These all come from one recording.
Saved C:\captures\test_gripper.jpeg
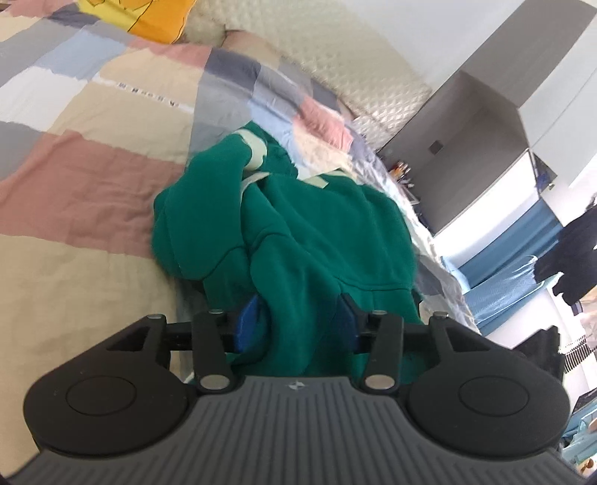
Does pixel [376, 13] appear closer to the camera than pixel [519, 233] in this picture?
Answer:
Yes.
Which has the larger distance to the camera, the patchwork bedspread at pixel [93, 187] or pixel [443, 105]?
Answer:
Pixel [443, 105].
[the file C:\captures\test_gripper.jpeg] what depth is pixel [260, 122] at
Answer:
About 71.5 centimeters.
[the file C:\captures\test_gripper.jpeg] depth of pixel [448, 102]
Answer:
About 135.7 centimeters.
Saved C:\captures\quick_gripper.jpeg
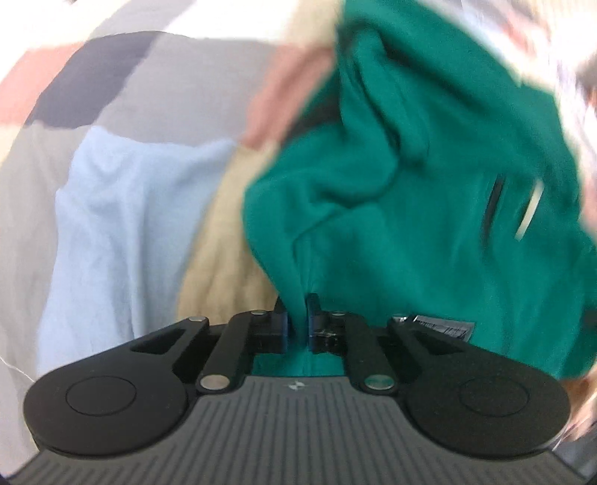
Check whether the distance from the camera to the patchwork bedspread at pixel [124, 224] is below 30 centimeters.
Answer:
Yes.
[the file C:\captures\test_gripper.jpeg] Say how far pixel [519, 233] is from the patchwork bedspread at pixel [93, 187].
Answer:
About 240.0 centimeters.
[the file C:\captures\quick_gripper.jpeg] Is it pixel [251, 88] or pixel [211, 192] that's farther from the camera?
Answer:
Pixel [251, 88].
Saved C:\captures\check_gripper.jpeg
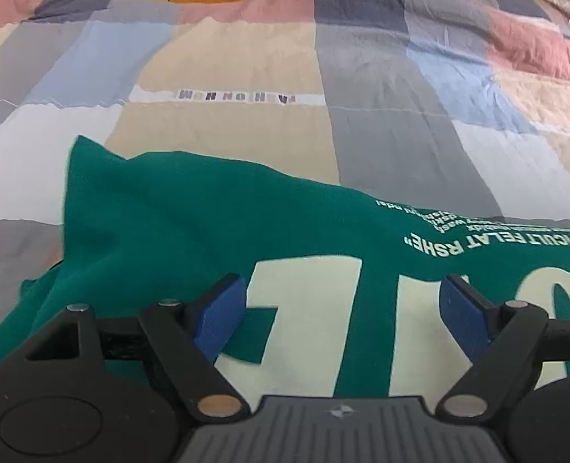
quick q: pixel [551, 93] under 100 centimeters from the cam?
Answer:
Yes.
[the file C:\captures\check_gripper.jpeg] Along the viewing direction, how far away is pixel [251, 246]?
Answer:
About 18.6 centimeters.
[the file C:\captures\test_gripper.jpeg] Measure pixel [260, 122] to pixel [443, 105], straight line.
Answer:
About 124.0 centimeters.
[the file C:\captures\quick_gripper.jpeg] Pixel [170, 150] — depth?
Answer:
About 24.2 centimeters.
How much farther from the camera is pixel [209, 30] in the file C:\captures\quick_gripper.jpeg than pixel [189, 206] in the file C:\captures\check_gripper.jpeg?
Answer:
13.1 centimeters.
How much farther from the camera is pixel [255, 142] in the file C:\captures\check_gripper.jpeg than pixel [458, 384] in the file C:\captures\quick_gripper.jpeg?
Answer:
36.1 centimeters.
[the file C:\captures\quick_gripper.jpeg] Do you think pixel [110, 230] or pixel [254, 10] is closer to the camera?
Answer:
Pixel [110, 230].
